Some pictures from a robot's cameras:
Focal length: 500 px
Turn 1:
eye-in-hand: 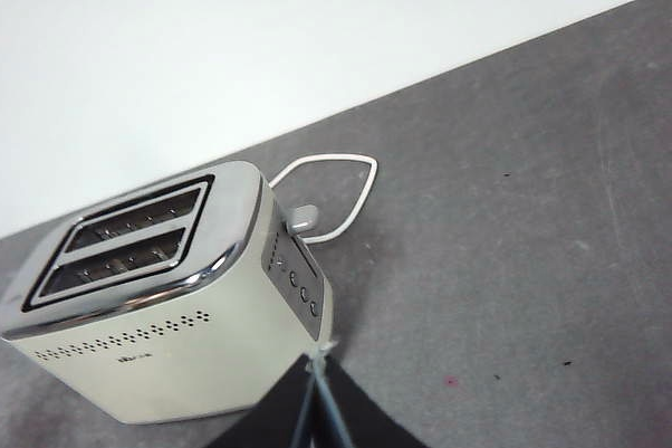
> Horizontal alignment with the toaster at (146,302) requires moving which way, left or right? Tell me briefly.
Left, that's it.
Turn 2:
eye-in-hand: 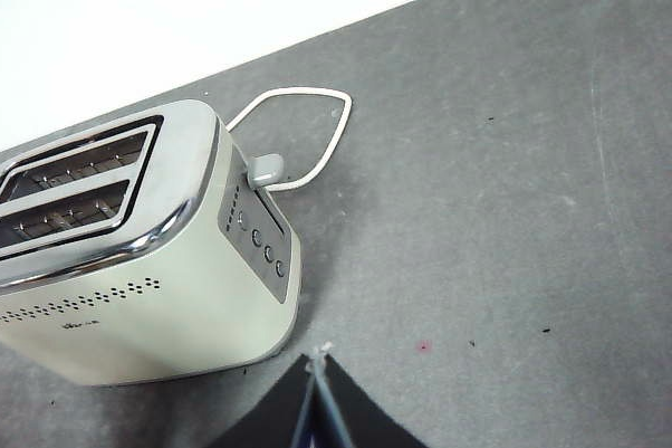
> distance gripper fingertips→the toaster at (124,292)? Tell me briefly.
Estimated at 9.5 inches.
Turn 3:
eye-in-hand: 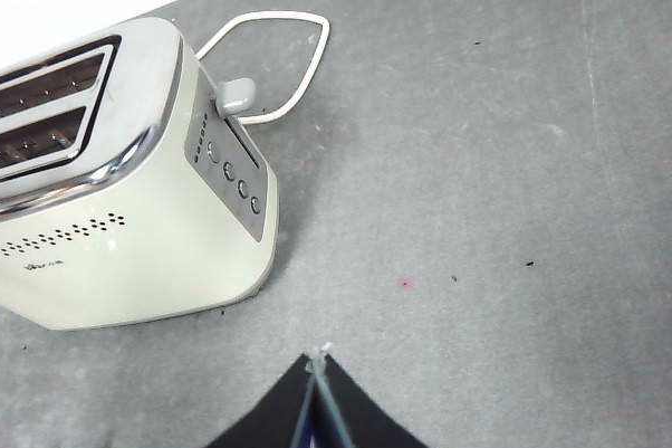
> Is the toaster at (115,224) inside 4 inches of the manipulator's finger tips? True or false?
false
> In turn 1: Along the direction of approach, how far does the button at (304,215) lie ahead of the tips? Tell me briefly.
Looks like 11.7 inches.
